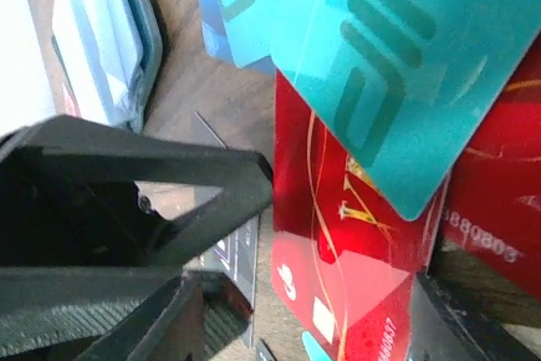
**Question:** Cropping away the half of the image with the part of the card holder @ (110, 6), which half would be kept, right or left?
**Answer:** right

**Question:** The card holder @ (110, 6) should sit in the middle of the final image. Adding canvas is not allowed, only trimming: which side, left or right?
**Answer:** right

